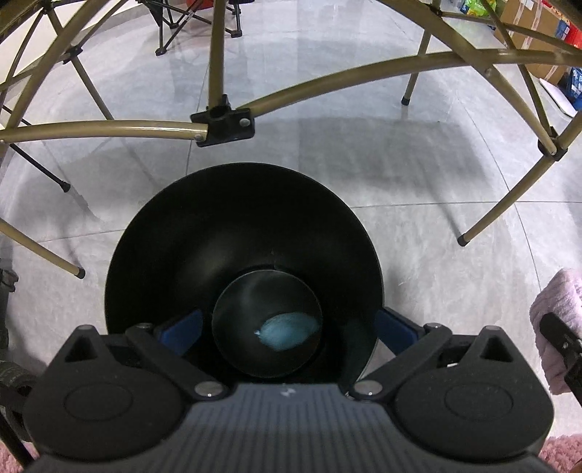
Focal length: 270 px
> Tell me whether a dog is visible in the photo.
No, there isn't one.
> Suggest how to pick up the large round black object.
Grip it gently by its rim.
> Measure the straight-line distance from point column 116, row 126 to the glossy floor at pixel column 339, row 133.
Around 0.522 metres.
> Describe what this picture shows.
A gripper with blue pads is over a round black object with a smaller dark circle in its middle, with bronze-coloured metal tubing and a pale tiled floor around it.
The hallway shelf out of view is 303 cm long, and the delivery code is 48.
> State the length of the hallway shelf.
The hallway shelf is 303 cm long.
